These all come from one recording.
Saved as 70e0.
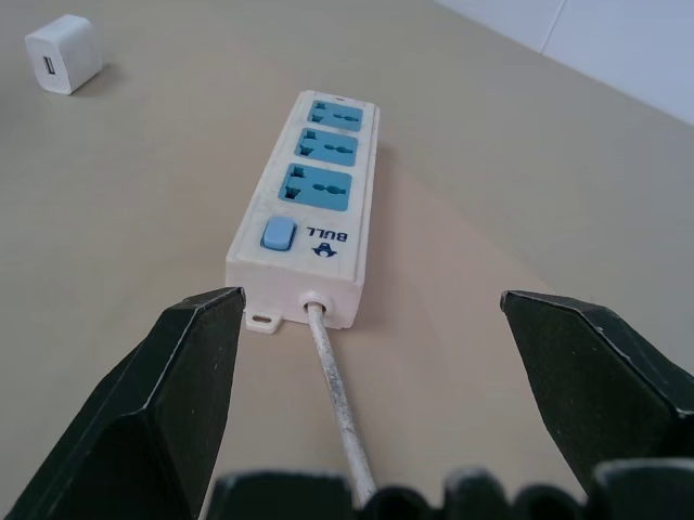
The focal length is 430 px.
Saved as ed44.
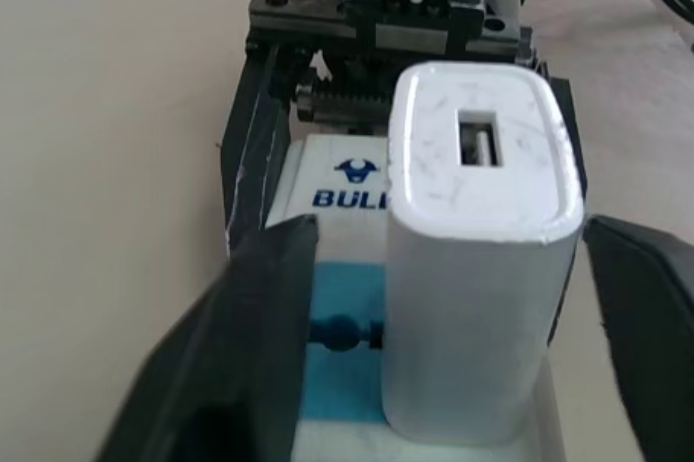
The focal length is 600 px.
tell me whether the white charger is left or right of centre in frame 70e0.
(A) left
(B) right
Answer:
(A) left
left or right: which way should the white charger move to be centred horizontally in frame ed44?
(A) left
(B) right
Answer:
(A) left
